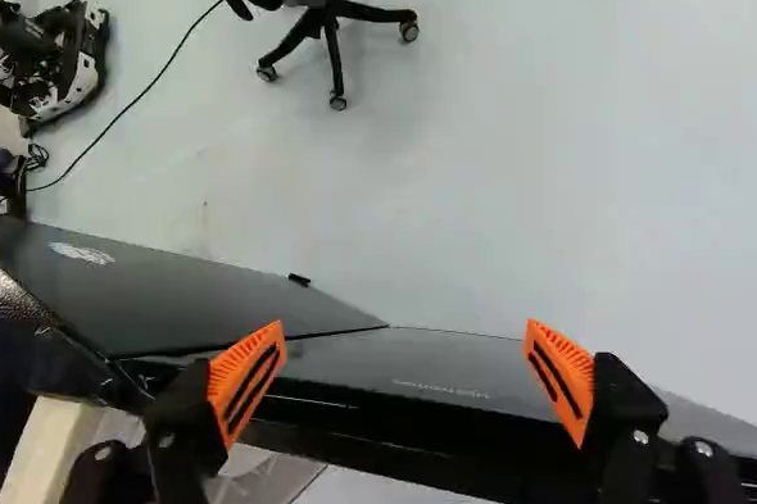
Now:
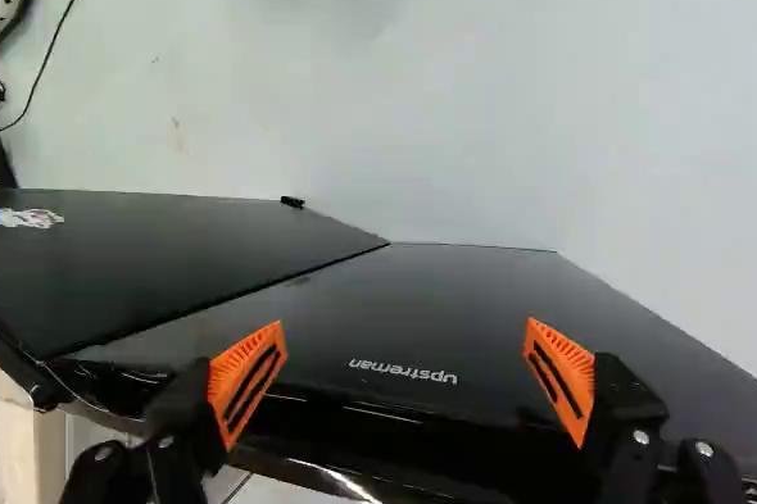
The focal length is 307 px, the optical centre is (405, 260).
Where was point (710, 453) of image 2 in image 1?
on the gripper
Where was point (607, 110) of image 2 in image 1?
[582, 224]
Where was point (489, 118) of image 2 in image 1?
[483, 223]
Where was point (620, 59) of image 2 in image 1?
[588, 186]
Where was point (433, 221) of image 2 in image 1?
[431, 307]
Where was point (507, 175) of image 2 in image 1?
[500, 270]
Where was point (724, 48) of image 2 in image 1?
[671, 181]
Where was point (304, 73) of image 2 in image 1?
[328, 176]
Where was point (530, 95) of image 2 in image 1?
[517, 207]
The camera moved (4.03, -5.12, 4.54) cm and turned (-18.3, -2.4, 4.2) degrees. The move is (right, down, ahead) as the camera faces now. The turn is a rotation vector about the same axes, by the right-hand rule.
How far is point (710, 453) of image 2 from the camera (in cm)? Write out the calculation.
In image 1: it moves with the camera, so can't triangulate
Depth ≈ 9.7 cm
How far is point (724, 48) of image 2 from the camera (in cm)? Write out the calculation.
In image 1: (671, 181)
Lens distortion: too large to triangulate
Depth ≈ 67.4 cm
